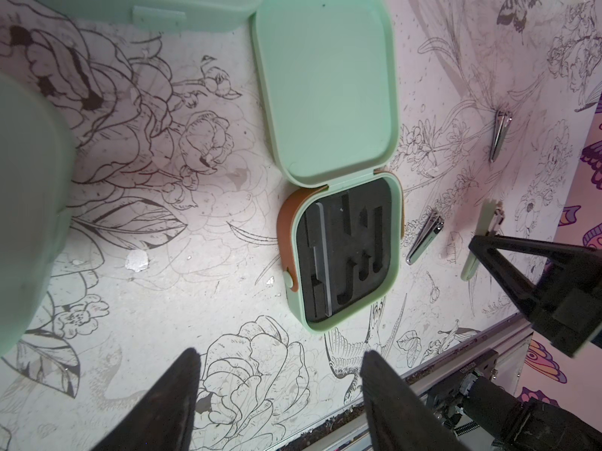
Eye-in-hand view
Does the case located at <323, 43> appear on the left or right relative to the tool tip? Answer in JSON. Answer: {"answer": "right"}
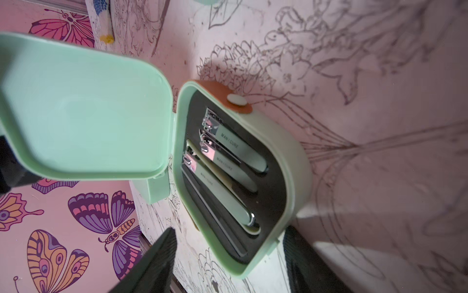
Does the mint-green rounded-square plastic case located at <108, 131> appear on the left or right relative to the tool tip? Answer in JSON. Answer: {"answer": "left"}
